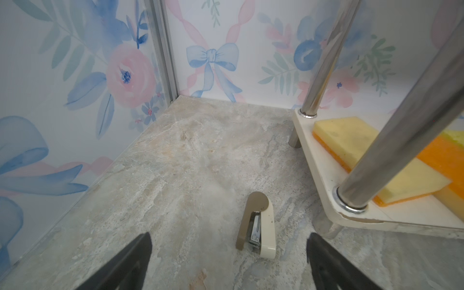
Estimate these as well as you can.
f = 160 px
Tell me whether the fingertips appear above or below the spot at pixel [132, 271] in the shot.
Above.
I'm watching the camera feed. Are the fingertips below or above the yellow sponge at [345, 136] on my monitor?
Below.
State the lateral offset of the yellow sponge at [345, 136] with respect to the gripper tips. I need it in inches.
5.7 in to the right.
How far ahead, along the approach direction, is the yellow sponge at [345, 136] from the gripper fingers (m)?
0.120 m.
